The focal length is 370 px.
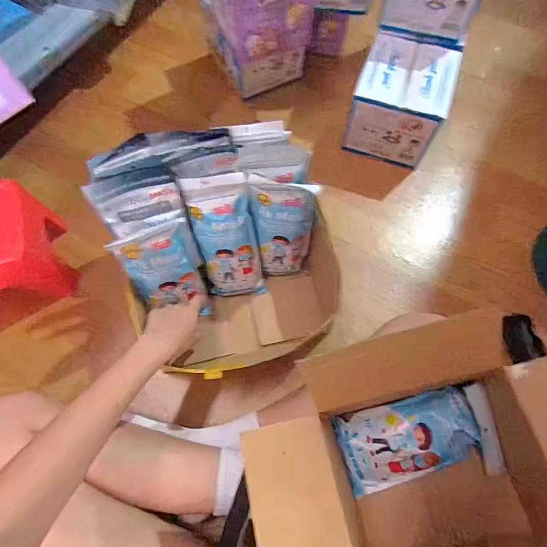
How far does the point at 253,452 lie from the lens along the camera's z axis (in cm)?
35.4

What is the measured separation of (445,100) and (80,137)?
2.594 feet

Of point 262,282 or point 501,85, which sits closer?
point 262,282

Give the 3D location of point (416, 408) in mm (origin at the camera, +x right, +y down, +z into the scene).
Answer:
(171, 161, 441)

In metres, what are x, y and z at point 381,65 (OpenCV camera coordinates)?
(0.205, -0.394, 0.701)

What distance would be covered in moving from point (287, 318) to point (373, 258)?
20.4cm

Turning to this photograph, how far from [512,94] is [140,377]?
1.02 meters

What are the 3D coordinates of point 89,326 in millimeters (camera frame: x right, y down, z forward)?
(-322, 93, 646)

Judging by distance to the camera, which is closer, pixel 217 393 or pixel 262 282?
pixel 217 393

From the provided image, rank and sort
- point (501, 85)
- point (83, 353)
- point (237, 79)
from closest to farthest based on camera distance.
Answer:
1. point (83, 353)
2. point (237, 79)
3. point (501, 85)

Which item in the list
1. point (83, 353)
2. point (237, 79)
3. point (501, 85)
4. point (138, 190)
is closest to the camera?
point (138, 190)

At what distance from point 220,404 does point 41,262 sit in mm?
367

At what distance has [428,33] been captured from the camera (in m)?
0.71

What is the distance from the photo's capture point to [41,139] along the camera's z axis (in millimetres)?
799

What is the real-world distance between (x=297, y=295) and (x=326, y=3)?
569 mm

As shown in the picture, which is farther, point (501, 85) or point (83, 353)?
point (501, 85)

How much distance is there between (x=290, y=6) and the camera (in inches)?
25.27

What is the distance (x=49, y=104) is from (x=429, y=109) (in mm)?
771

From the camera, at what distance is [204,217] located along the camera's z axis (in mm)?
552

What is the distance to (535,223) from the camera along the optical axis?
71.6 centimetres

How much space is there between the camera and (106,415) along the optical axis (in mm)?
377

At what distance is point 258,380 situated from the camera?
0.60m

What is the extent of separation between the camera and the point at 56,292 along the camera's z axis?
0.64m
